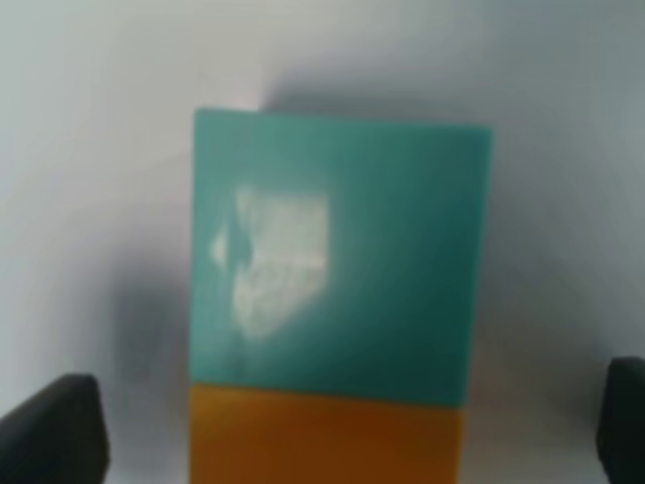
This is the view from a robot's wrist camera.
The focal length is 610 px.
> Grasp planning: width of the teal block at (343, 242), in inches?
1.7
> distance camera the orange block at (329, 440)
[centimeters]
9.8
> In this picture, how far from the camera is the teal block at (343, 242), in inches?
3.7
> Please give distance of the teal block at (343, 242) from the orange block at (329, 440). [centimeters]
3.2
